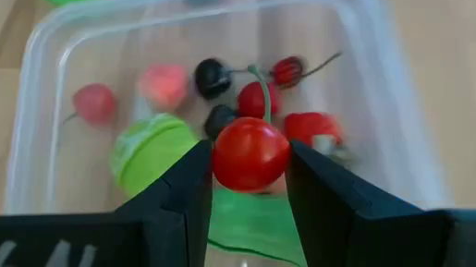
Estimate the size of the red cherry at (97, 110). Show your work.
Actual size ~ 2.7 cm
Endpoints: (89, 85), (102, 125)
Apparent size = sqrt((102 - 89)**2 + (125 - 85)**2) = 42 px
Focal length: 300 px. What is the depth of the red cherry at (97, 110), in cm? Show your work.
Distance from the camera = focal length * actual size / apparent size = 300 * 2.7 / 42 = 19.3 cm
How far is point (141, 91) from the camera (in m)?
0.187
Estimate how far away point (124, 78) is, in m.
0.211
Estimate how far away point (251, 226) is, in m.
0.160
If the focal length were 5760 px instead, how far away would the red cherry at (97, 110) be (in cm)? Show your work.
Distance from the camera = focal length * actual size / apparent size = 5760 * 2.7 / 42 = 370.3 cm
